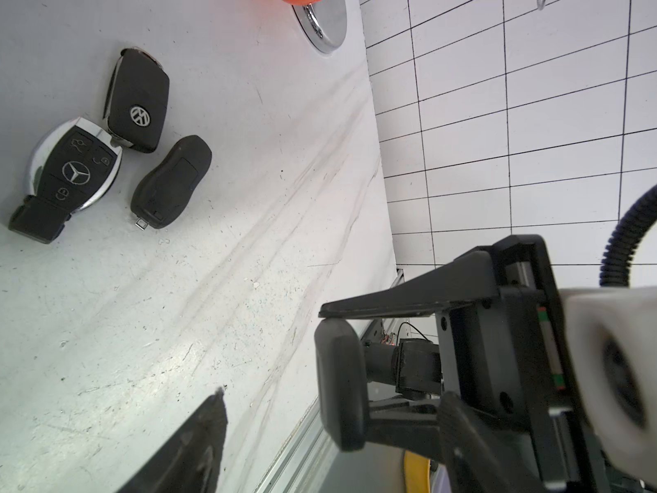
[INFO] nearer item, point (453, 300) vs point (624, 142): Point (453, 300).
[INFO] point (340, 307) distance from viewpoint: 0.13 metres.
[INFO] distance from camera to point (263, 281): 0.30 metres.
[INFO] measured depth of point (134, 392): 0.20 metres.
